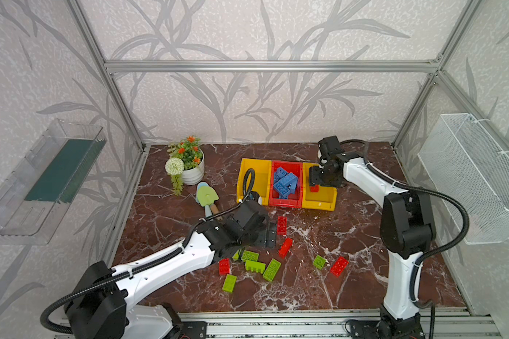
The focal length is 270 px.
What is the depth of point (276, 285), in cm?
84.1
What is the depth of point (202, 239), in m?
0.548
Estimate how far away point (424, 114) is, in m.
1.084
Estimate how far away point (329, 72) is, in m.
1.016
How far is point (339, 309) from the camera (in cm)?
80.1
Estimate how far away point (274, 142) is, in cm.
126.5
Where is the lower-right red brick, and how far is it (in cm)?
(339, 266), 86.0 cm
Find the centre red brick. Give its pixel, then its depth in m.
(285, 247), 0.893 m
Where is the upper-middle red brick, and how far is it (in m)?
(282, 222), 0.964 m
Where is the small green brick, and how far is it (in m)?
(319, 261), 0.873 m
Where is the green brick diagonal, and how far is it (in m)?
(272, 270), 0.852 m
